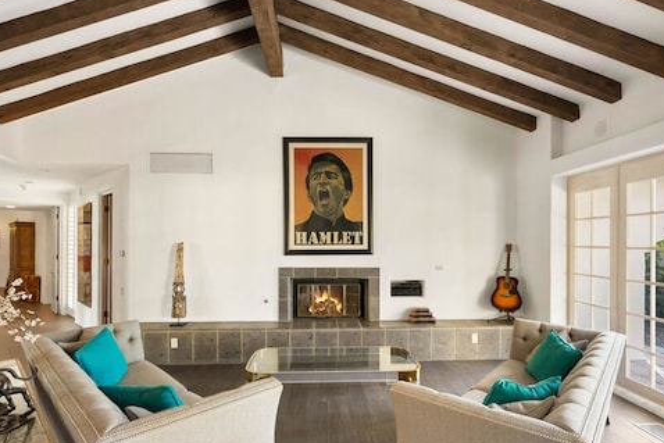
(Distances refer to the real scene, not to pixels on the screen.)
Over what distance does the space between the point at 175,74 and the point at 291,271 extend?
2867 mm

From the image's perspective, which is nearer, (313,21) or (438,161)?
(313,21)

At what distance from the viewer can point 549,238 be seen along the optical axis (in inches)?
185

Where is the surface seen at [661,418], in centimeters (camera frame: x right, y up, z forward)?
(265, -159, 326)

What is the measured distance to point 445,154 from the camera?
17.5ft

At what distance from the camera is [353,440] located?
2.82 m

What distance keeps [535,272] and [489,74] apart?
2.39 metres

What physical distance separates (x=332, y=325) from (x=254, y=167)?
220 cm

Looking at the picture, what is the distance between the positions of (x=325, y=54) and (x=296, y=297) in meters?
3.03

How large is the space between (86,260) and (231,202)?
3.12 meters

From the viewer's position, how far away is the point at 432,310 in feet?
17.2

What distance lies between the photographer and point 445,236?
530 centimetres

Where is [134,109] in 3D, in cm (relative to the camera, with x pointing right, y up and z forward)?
(-247, 139, 511)

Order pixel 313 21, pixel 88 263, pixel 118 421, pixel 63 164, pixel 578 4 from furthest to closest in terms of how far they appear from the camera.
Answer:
pixel 88 263 → pixel 63 164 → pixel 313 21 → pixel 578 4 → pixel 118 421

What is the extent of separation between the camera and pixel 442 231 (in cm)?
531

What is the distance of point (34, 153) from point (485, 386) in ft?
18.2

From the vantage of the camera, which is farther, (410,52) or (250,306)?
(250,306)

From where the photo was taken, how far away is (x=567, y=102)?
14.2ft

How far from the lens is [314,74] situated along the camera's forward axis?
529 centimetres

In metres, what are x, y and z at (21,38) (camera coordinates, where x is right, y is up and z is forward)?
(-2.53, 1.49, 3.35)

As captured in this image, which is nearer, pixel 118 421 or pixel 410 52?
pixel 118 421

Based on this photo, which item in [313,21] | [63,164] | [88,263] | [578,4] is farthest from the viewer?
[88,263]

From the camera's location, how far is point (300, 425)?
305 cm
